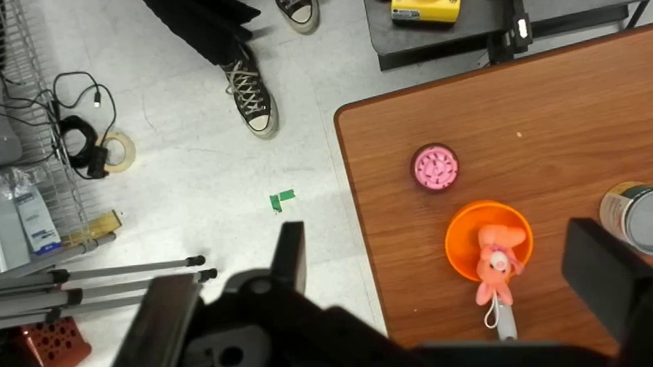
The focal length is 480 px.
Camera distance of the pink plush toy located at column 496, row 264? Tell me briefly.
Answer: It's 47.8 centimetres away.
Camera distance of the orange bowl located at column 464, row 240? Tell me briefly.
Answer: It's 52.3 centimetres away.
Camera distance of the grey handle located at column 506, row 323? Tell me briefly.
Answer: It's 50.1 centimetres away.
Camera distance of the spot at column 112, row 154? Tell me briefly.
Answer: It's 137.5 centimetres away.
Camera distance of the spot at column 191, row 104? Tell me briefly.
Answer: It's 133.9 centimetres away.
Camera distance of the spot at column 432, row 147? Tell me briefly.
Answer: It's 48.9 centimetres away.
